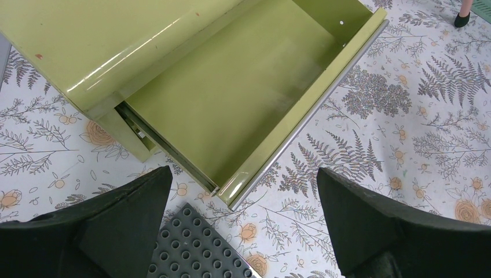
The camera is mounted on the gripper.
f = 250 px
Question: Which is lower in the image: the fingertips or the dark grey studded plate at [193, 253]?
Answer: The dark grey studded plate at [193, 253].

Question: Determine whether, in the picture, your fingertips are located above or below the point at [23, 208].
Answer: Above.

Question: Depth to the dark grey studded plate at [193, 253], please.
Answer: 27.2 cm.

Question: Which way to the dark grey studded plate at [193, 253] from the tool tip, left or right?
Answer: Left.

